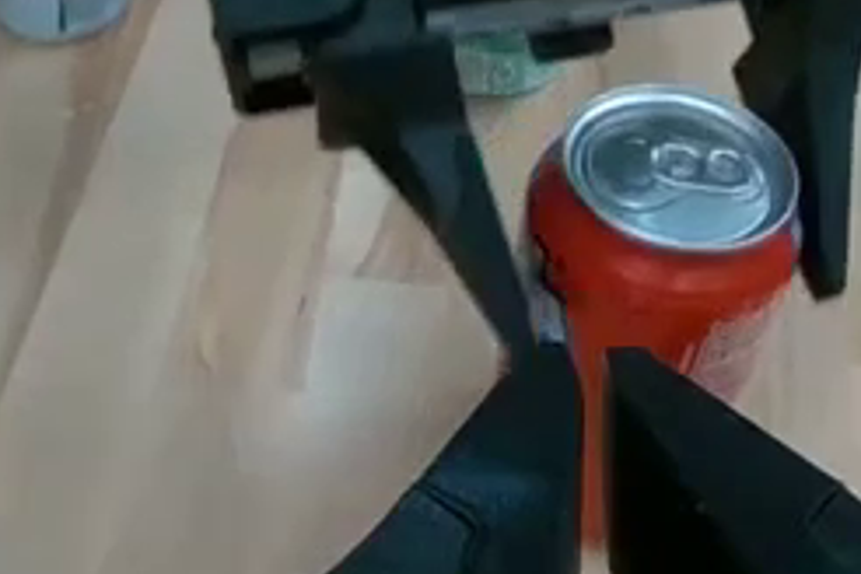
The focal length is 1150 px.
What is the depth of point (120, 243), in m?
0.384
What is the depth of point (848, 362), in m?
0.382
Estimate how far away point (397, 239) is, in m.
0.399
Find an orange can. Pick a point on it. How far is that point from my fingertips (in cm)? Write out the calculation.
Where the fingertips would meet: pixel (616, 406), depth: about 10.9 cm
Orange can: pixel (663, 190), depth: about 25.3 cm
Forward = object depth - fingertip depth = 25.3 - 10.9 = 14.4 cm
Right of the fingertips: about 2.4 cm
Down from the fingertips: about -2.3 cm
Total distance = sqrt(forward^2 + right^2 + down^2) = sqrt(14.4^2 + 2.4^2 + (-2.3)^2) = 14.8 cm
